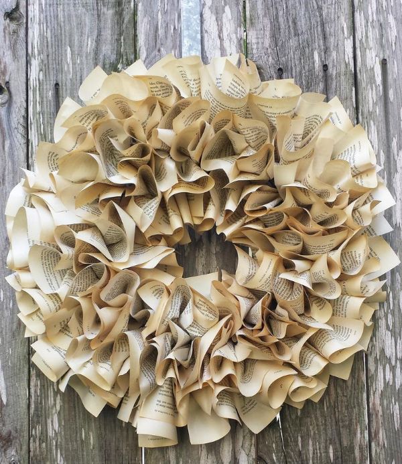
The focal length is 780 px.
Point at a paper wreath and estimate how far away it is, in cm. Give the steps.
Location: (199, 186)
Edges: (41, 368), (352, 124)
Apparent size = √((352 − 41)² + (368 − 124)²) = 395 px
Actual size ≈ 50.0 cm
Depth = focal length × actual size / apparent size = 780 × 50.0 / 395 = 98.7 cm
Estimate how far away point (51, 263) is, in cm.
100.0
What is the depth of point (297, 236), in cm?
97.4
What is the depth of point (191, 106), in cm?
97.8
